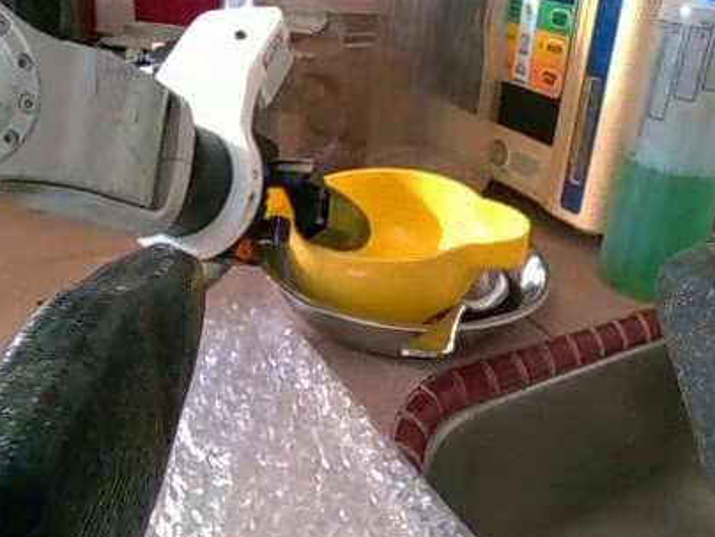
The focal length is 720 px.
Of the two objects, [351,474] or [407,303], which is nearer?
[351,474]

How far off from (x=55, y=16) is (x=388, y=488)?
0.361 metres

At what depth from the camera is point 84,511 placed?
65 mm

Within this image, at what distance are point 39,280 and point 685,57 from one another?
0.378 metres

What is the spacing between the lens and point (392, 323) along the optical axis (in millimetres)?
339

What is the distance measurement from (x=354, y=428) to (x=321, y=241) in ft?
0.349

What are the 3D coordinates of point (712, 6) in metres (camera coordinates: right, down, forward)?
(0.187, -0.138, 0.359)

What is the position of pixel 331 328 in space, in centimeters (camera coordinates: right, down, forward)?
(-1.2, 2.9, 35.1)

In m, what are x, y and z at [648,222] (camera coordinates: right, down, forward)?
(0.171, -0.027, 0.410)

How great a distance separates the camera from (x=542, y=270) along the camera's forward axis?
38.2 centimetres

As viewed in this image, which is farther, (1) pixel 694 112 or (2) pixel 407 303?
(1) pixel 694 112

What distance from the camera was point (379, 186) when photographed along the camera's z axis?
0.407m

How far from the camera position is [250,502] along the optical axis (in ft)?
0.803

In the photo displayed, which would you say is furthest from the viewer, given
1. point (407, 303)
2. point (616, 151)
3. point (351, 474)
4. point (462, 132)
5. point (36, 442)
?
point (462, 132)

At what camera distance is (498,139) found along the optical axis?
519 mm

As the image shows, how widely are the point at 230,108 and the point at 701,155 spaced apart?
259 millimetres

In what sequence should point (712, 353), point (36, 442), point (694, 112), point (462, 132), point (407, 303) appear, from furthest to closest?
point (462, 132)
point (694, 112)
point (407, 303)
point (712, 353)
point (36, 442)

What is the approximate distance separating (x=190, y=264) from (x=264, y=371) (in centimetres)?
21.8

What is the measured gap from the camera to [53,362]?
0.068m

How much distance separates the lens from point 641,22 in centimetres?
39.9

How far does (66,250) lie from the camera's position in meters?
0.441

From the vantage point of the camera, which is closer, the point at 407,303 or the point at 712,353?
the point at 712,353

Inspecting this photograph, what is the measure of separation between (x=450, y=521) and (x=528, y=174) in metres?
0.313
